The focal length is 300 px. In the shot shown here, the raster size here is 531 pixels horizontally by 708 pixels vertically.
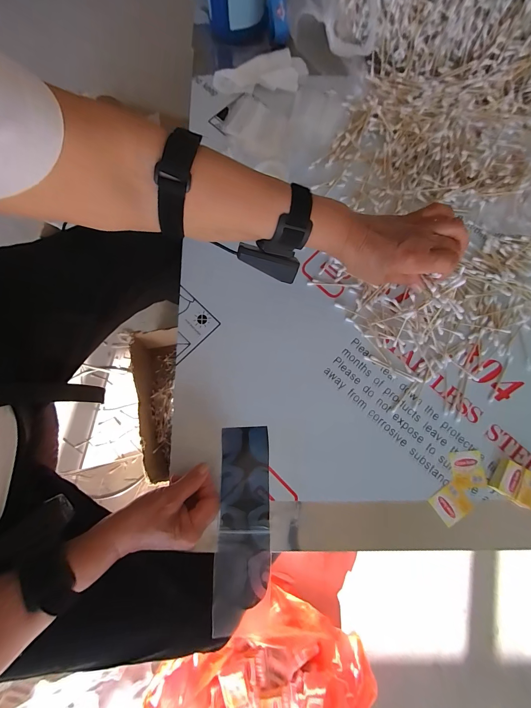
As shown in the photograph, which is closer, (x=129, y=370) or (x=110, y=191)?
(x=110, y=191)

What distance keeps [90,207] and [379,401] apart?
372 millimetres

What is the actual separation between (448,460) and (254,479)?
248mm

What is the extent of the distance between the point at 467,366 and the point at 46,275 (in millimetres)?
585

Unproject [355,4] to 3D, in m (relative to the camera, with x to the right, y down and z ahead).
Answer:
(0.131, -0.510, 0.433)

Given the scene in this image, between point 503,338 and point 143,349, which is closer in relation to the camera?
point 503,338

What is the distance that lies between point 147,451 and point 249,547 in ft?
1.262

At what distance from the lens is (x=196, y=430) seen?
0.388 metres

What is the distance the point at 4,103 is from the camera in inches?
5.97

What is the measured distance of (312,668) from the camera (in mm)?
649

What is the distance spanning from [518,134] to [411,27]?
0.742 ft

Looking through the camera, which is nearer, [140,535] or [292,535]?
[140,535]

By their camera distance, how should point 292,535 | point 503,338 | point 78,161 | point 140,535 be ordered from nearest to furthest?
point 78,161 < point 140,535 < point 292,535 < point 503,338

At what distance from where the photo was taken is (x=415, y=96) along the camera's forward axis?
1.553ft

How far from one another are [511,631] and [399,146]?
1.117 metres

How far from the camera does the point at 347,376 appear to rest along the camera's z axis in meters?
0.402

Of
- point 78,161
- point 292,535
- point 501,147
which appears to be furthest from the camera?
point 501,147

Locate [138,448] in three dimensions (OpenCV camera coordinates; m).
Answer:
(-0.346, 0.258, 0.809)

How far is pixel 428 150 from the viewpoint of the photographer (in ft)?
1.481

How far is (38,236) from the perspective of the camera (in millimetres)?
387

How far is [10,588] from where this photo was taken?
259 mm

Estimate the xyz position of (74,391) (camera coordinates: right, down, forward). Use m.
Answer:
(-0.257, 0.050, 0.398)

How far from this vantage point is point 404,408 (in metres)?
0.391
